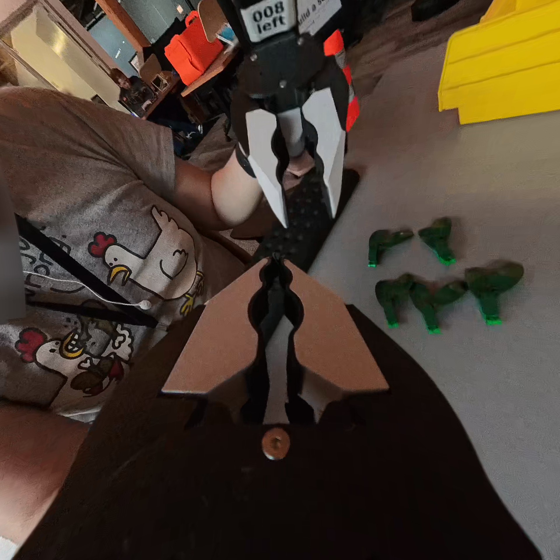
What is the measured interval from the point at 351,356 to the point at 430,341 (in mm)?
163

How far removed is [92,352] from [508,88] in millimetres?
531

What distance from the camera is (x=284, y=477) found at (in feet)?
0.15

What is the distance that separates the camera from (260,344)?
0.08m

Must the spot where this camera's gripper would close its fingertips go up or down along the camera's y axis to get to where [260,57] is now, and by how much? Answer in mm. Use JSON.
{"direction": "up", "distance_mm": 173}

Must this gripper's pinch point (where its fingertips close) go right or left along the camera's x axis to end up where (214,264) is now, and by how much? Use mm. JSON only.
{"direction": "left", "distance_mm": 112}

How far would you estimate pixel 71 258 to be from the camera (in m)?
0.27

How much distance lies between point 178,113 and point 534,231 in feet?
15.46

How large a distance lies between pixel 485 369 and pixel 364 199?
22.9 centimetres

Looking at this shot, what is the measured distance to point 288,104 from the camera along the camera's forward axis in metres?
0.20

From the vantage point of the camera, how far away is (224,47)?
2.10 metres

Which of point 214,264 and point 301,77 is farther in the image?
point 214,264

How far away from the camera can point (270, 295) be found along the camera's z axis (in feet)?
0.96

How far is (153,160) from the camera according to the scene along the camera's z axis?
360 mm

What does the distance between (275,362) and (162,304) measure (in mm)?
182

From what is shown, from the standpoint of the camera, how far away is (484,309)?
17.8 cm

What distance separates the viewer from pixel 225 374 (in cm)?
6.8

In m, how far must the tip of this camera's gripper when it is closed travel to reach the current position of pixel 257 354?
0.09

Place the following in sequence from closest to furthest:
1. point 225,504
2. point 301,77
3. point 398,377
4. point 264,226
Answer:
point 225,504 → point 398,377 → point 301,77 → point 264,226

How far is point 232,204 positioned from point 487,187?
0.34 meters

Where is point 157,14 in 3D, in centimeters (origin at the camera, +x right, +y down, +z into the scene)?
(-186.9, -404.2, 357.2)

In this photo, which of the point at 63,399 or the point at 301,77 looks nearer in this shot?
the point at 301,77

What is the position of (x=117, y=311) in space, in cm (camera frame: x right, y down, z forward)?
(-20.5, 3.9, 29.6)

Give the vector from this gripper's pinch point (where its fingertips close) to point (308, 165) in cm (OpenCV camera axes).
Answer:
(3.2, -11.3, 10.5)

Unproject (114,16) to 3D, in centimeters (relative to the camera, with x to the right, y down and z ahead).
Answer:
(-217.5, -346.9, 309.3)

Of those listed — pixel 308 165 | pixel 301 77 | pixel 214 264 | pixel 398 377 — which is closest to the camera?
pixel 398 377

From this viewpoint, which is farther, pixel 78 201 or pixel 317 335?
pixel 78 201
